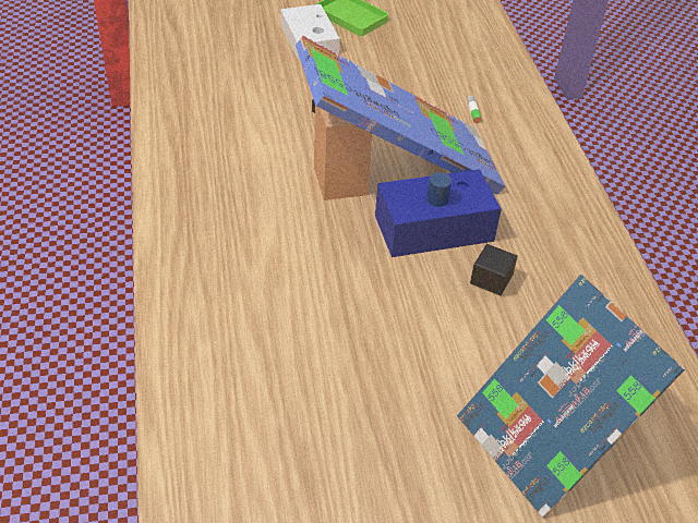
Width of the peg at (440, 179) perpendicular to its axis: 2.3 cm
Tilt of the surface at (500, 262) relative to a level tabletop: 0°
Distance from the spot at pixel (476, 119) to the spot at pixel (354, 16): 27.8 cm
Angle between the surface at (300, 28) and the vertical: 90°
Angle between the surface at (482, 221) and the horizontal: 90°
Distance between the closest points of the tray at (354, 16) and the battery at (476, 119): 19.5 cm
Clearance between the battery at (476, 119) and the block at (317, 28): 18.9 cm
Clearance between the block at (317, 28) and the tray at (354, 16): 0.8 cm
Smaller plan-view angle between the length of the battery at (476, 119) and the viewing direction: 8°
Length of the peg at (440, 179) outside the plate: 2.7 cm
